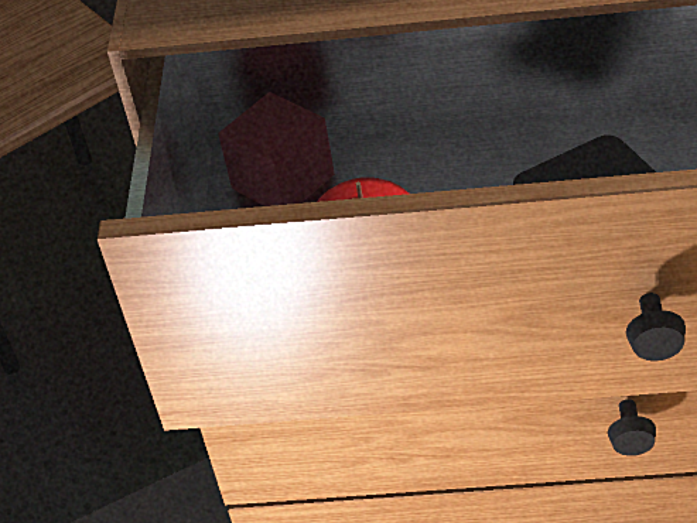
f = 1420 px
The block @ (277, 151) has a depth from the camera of 32.3 in.
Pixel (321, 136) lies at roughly 33.2 in from the camera.
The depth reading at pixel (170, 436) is 92.4 in.
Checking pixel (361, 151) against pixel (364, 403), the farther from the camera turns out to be pixel (361, 151).
